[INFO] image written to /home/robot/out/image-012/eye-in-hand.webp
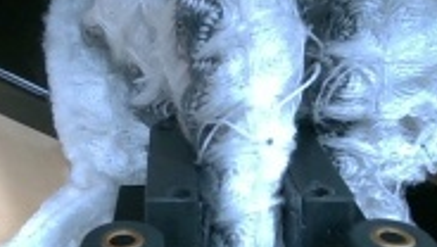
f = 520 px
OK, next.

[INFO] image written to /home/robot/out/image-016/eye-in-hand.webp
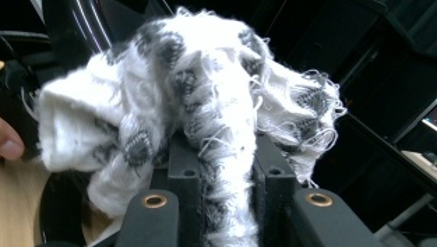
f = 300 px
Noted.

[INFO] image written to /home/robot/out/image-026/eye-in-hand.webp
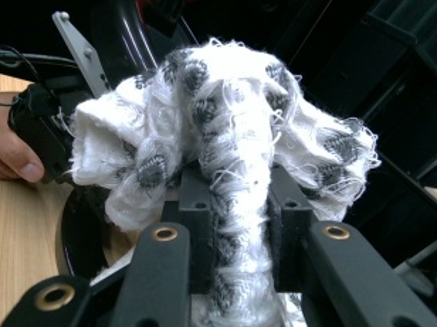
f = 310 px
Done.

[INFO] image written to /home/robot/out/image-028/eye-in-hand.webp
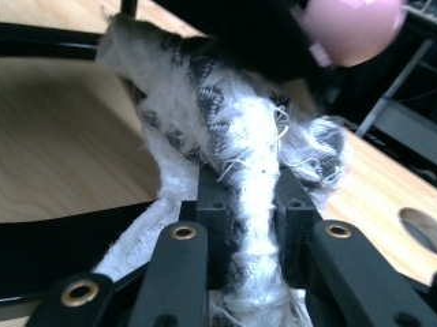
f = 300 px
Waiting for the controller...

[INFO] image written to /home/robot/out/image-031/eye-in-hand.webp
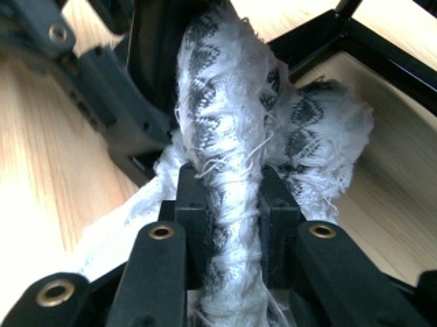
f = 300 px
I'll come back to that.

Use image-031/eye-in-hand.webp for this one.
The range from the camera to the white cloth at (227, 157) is 8.4 cm.
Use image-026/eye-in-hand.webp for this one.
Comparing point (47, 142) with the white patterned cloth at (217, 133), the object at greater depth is point (47, 142).
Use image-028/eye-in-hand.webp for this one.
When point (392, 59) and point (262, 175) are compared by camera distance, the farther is point (392, 59).
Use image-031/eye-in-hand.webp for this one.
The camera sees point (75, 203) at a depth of 11.1 cm.
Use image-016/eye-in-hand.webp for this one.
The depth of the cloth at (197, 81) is 8.6 cm.
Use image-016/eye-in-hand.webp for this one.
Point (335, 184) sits 193.0 cm from the camera.
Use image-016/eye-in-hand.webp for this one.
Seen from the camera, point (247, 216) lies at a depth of 8.0 cm.
